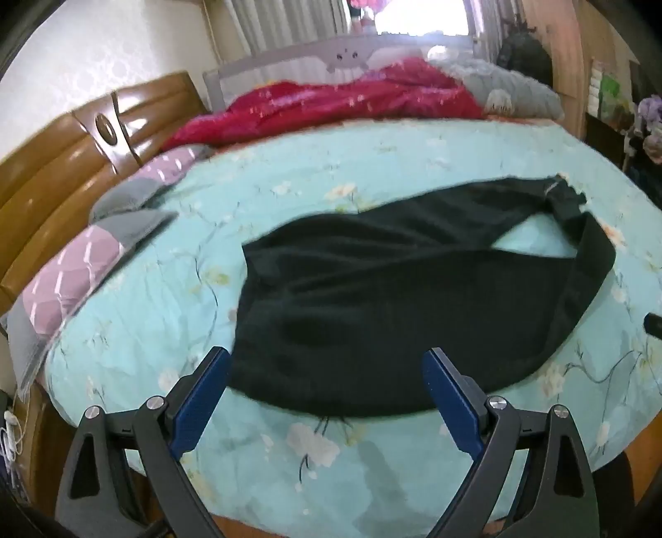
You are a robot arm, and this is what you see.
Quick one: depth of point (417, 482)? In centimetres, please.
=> Around 13.9cm.
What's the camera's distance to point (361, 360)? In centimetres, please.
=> Around 21.1cm.
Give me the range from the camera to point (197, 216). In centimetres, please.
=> Around 54.2cm.
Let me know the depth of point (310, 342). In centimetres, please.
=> Around 23.1cm.
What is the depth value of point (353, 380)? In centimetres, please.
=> Around 20.0cm.
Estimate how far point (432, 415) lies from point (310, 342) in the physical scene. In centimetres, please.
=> Around 12.9cm.
